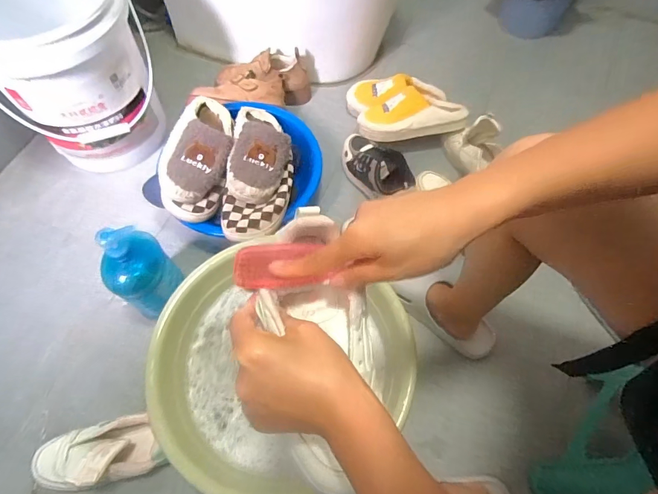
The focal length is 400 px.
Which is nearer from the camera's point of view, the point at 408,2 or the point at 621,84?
the point at 621,84

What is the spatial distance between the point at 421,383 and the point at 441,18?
1011 millimetres

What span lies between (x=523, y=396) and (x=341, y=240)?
0.610 metres

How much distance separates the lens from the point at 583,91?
3.562 ft

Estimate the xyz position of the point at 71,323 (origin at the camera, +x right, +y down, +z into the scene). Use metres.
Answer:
(-0.512, 0.152, 0.786)

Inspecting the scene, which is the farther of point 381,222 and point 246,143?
point 246,143

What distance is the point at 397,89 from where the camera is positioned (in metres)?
0.941

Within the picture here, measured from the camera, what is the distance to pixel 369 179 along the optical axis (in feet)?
2.771

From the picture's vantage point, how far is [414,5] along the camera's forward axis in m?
1.294

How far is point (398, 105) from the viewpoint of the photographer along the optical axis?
89.8 centimetres

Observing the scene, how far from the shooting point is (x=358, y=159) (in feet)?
2.934

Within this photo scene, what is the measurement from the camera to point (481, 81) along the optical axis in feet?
3.639

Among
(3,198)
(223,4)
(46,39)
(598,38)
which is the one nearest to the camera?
(46,39)

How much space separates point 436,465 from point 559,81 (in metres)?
1.042

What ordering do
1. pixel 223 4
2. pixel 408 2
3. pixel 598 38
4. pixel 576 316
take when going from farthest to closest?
pixel 408 2 → pixel 598 38 → pixel 223 4 → pixel 576 316

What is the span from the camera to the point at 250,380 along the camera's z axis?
0.270 m

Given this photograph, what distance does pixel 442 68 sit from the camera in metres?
1.105

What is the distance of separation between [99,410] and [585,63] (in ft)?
4.722

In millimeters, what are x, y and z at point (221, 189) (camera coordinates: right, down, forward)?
(-215, -114, 788)

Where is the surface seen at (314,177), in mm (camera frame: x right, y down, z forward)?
(-33, -155, 880)

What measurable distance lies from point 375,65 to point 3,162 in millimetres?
976

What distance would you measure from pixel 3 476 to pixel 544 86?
4.845ft

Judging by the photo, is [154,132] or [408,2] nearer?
[154,132]
